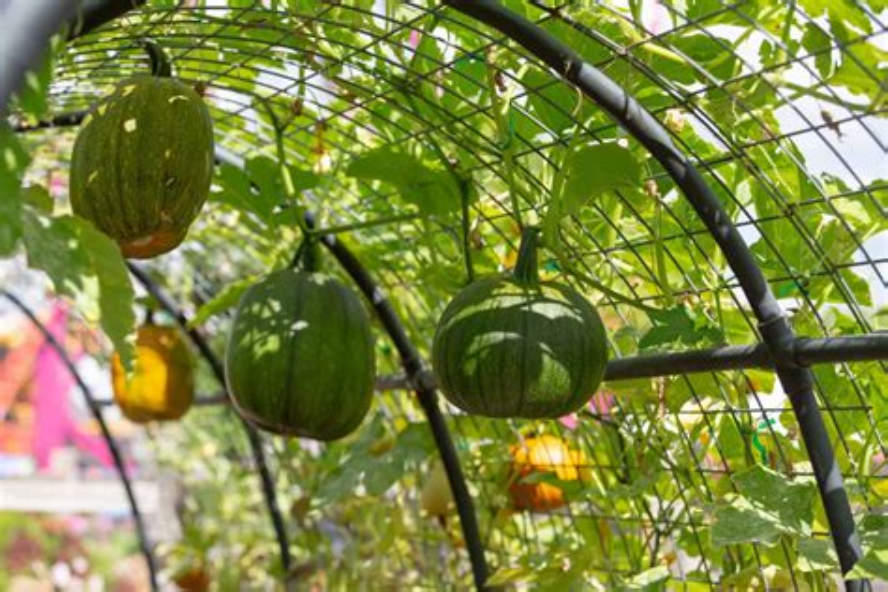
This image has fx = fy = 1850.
> Out of the plant stem located at 504,139 and the green leaf located at 85,274, which one is the farther away?
the plant stem
> How much is the width of the hanging pumpkin located at 145,162? Say it as you would aloud.
seventeen centimetres
> Estimate the true distance between the orange pumpkin located at 156,377 and the green striped pumpkin located at 519,345. Say it as you would aloud.
one hundred forty-seven centimetres
> How long would the green leaf located at 85,274 be if I held it up to a ruler? Say it as you would aloud.
sixteen centimetres
> the depth at the orange pumpkin located at 156,377? Say it as you would aloud.
three hundred forty-five centimetres
> Determine the physical width of the green striped pumpkin located at 519,345. Say it as you would aloud.
twenty centimetres
> What would the hanging pumpkin located at 145,162 measure tip to tip? Say it as you would aloud.
twenty-five centimetres
